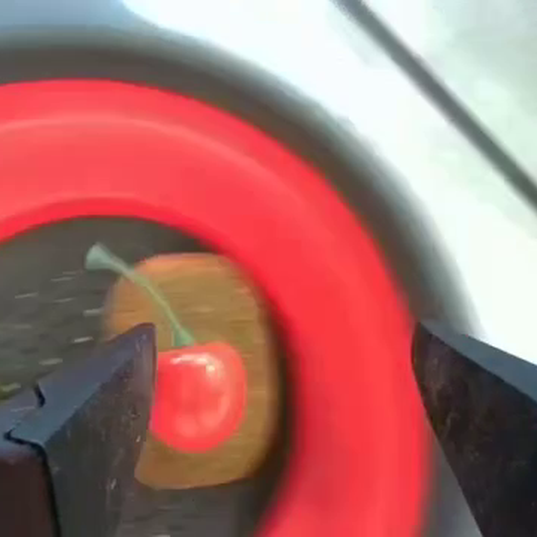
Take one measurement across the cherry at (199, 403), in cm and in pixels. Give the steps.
Actual span: about 3.0 cm
Endpoints: (199, 345), (199, 451)
Span in pixels = 451 - 345 = 106 px
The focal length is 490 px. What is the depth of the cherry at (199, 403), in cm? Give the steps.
Depth = focal length * actual span / span in pixels = 490 * 3.0 / 106 = 13.9 cm
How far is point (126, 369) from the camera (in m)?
0.086
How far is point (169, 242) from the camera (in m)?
0.189
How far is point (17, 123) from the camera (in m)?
0.145
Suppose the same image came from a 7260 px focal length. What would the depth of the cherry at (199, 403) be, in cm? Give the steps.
Depth = focal length * actual span / span in pixels = 7260 * 3.0 / 106 = 205.5 cm
